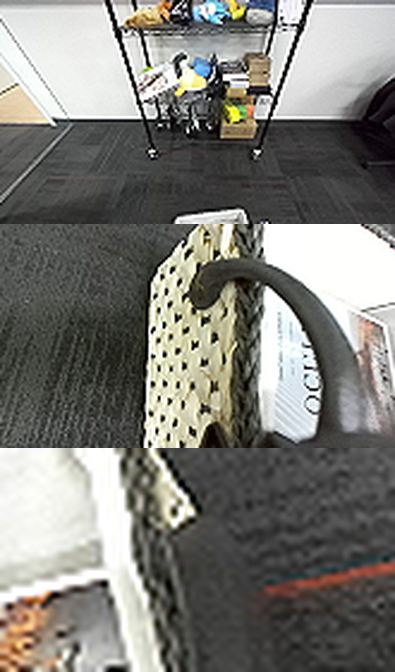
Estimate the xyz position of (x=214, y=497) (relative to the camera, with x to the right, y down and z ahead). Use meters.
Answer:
(0.012, -0.048, 0.382)

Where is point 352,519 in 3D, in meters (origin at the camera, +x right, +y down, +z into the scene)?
(0.103, -0.027, 0.350)

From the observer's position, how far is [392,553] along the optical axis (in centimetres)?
33.8

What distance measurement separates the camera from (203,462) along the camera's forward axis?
39.1 centimetres

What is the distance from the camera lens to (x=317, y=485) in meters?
0.361

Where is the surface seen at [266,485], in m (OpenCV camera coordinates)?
(0.049, -0.055, 0.373)

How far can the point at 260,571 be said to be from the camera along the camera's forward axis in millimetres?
359

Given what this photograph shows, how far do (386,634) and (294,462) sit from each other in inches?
5.23

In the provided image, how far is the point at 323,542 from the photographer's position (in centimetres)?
35.2

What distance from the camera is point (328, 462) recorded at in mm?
363

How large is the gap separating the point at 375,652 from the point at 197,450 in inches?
7.57

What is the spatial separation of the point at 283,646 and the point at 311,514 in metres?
0.093

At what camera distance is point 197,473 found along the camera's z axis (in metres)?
0.390

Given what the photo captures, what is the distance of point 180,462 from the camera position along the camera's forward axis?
0.396 metres

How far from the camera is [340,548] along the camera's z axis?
34.8 cm
